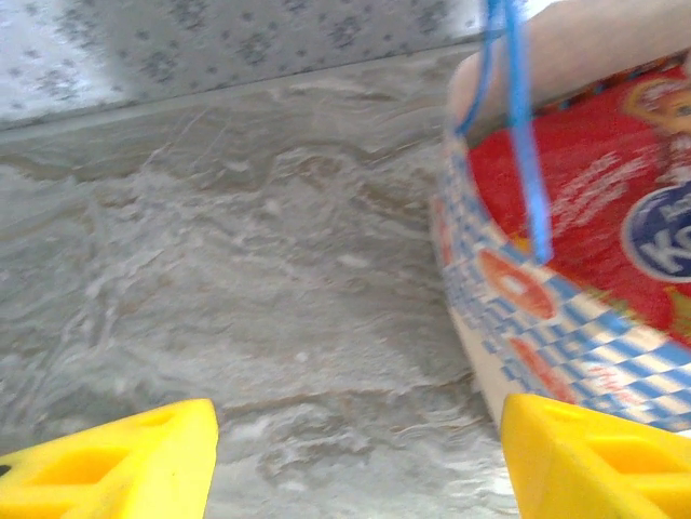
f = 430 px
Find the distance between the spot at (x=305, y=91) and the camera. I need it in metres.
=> 0.538
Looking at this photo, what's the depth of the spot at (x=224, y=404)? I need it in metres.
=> 0.404
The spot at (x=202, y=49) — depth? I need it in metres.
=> 0.497
